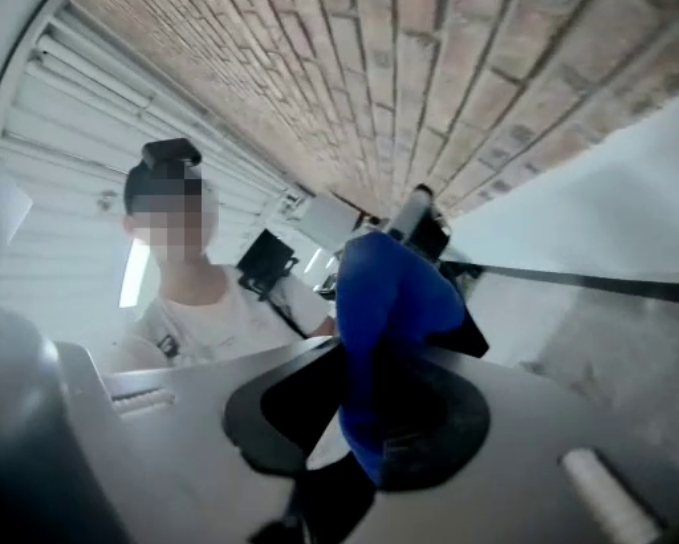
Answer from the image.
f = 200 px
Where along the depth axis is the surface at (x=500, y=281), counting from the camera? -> Roughly 29.5 in
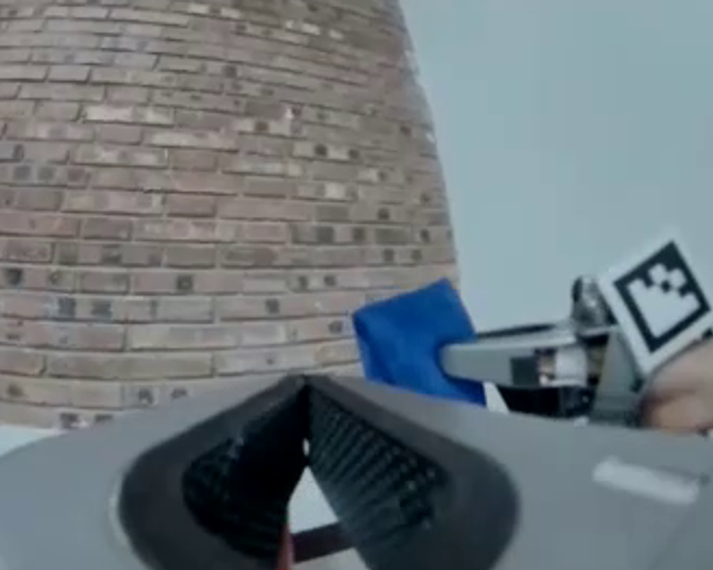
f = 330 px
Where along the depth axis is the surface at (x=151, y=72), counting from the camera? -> Roughly 23.3 in
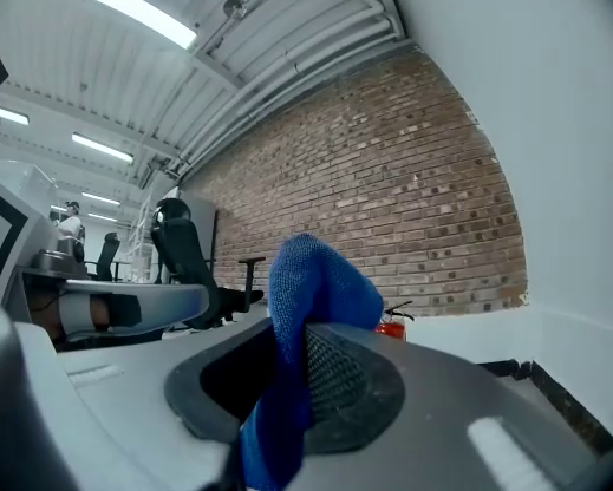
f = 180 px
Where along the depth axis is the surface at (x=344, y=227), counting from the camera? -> Roughly 44.7 in
